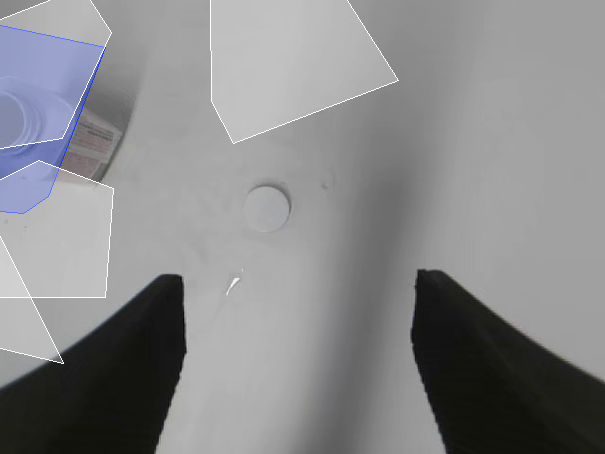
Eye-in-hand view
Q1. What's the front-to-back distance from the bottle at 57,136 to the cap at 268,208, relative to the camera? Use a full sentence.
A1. The depth of the cap at 268,208 minus the depth of the bottle at 57,136 comes out to 0.095 metres.

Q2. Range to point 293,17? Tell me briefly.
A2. The camera's distance to point 293,17 comes out to 0.388 metres.

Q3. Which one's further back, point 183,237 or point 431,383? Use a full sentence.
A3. Given point 183,237 and point 431,383, the farther one from the lens is point 183,237.

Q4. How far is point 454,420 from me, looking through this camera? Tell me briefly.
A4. The distance between the lens and point 454,420 is 0.096 metres.

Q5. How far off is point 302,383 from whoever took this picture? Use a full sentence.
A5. Relative to the camera, point 302,383 sits at a depth of 0.391 metres.

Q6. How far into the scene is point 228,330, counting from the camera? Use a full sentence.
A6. From the viewpoint of this photo, point 228,330 is 0.390 metres away.

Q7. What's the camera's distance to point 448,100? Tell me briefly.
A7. The z-distance from the camera to point 448,100 is 0.391 metres.

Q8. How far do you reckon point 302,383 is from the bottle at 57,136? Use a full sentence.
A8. The Euclidean distance from point 302,383 to the bottle at 57,136 measures 0.264 metres.

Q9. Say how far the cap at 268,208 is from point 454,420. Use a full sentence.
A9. Taking depth into account, the cap at 268,208 and point 454,420 are 0.303 metres apart.

